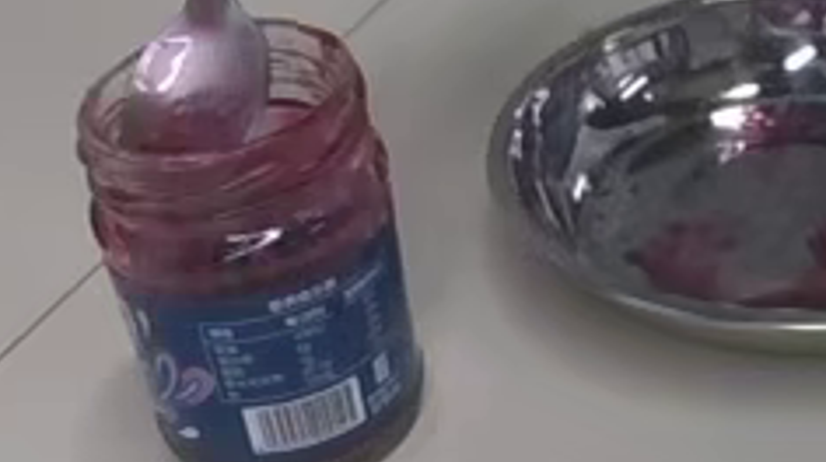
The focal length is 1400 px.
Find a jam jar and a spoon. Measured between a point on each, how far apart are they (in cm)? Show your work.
Jam jar: pixel (253, 267), depth ≈ 25.3 cm
Spoon: pixel (201, 75), depth ≈ 25.3 cm
Gap in the image plane ≈ 3.6 cm
Depth gap = 25.3 − 25.3 = 0.0 cm
Distance = √(gap in the image plane² + depth gap²) = √(3.6² + 0.0²) = 3.6 cm
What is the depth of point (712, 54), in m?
0.350
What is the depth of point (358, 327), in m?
0.269
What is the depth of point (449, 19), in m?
0.434
